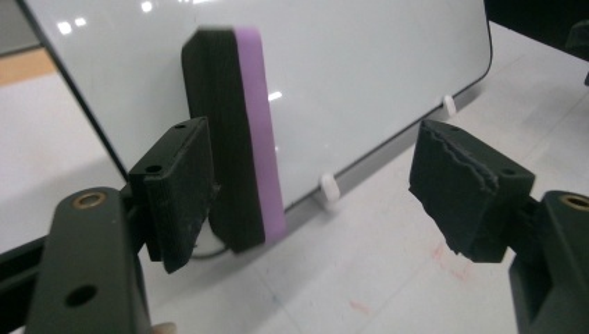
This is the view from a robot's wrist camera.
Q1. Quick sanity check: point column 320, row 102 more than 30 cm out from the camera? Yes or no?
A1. No.

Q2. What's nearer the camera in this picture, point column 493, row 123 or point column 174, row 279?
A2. Point column 174, row 279.

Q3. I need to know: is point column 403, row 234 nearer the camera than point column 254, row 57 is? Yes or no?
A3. No.

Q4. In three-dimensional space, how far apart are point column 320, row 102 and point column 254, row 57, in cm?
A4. ~9.1 cm.

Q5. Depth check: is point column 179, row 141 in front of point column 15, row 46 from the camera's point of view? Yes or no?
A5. Yes.

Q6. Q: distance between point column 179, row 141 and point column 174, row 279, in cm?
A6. ~15.1 cm.

